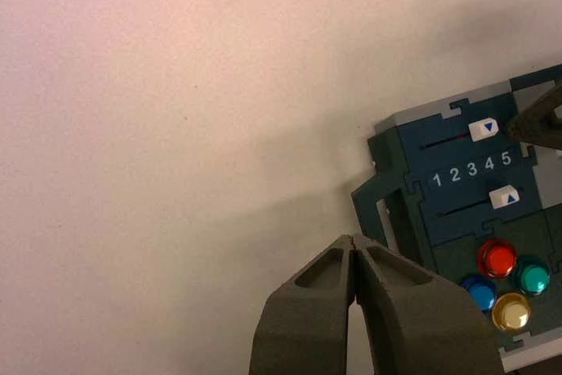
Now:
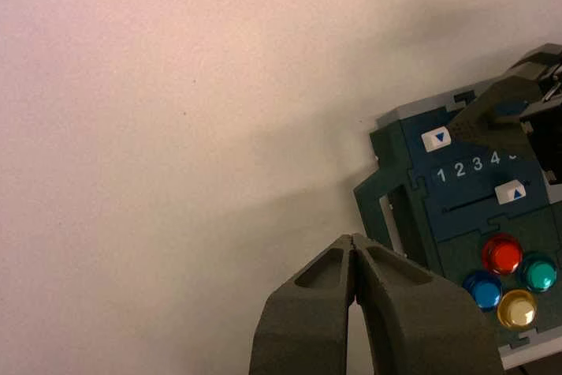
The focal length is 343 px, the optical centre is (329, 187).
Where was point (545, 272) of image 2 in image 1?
[539, 276]
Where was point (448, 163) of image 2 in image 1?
[443, 168]
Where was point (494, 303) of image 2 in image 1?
[489, 306]
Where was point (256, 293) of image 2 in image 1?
[254, 296]
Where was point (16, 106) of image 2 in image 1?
[19, 109]
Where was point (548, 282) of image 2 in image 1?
[541, 285]
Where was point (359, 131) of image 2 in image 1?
[357, 137]
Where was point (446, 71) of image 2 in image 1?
[442, 79]
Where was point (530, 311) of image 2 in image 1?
[524, 314]
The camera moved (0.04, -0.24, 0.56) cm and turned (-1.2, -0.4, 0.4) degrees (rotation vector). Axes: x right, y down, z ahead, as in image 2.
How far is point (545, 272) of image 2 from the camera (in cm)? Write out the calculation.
Match in image 1: (539, 276)
Lens distortion: small
With the camera's turn undone = (539, 276) rotated by (1.2, 0.4, -0.4) degrees = (542, 267)
Disparity in y = 267 - 272 = -5 px, too small to triangulate
Depth: about 26.6 cm
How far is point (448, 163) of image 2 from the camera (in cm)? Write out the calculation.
Match in image 1: (443, 168)
Lens distortion: small
With the camera's turn undone = (443, 168) rotated by (1.2, 0.4, -0.4) degrees = (446, 160)
Disparity in y = 160 - 163 = -3 px, too small to triangulate
Depth: about 26.4 cm
